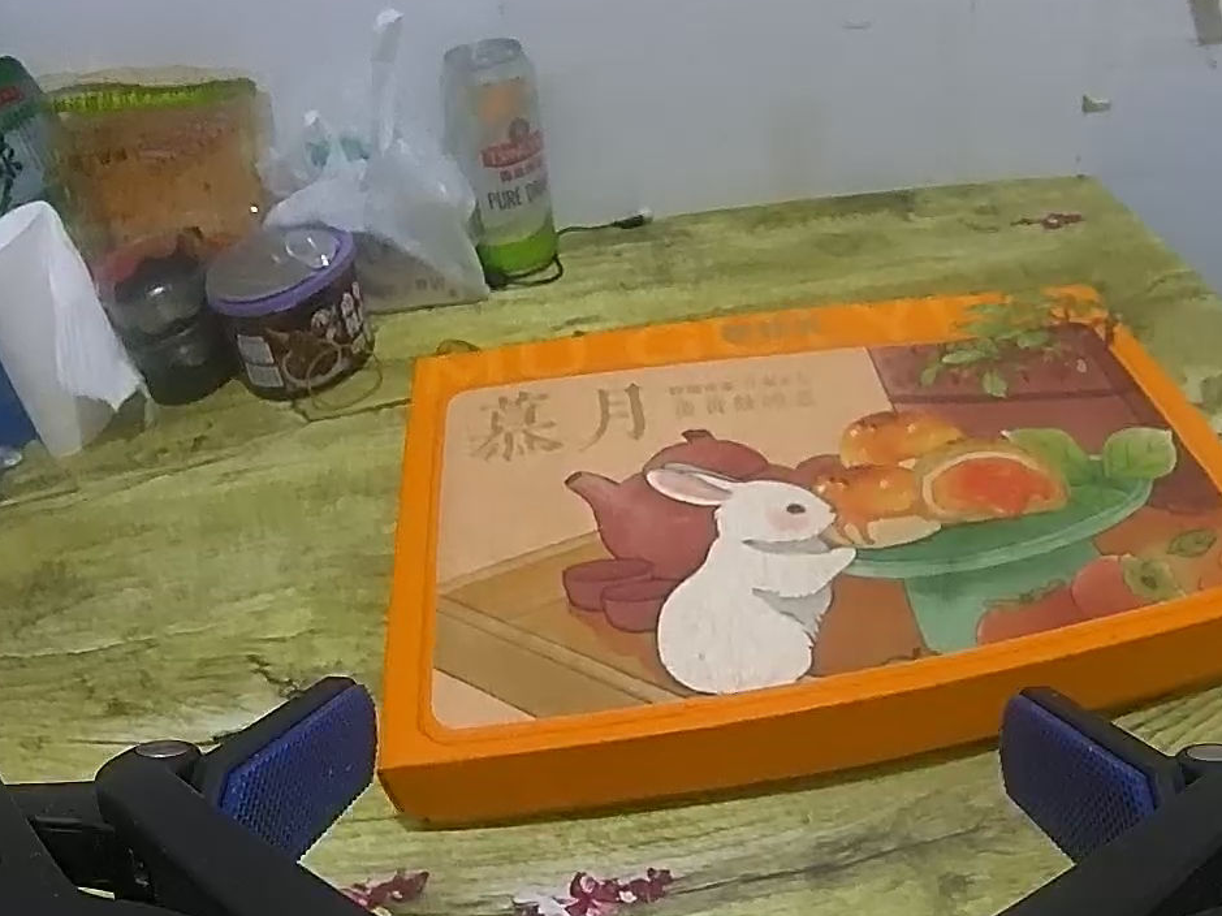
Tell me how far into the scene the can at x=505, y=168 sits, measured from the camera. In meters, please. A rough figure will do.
0.62 meters.
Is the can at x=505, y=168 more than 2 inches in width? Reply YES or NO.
YES.
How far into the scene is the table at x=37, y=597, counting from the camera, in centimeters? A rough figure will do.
47 centimeters.
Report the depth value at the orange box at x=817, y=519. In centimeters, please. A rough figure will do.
41 centimeters.
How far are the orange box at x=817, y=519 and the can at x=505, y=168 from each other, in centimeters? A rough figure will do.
36 centimeters.
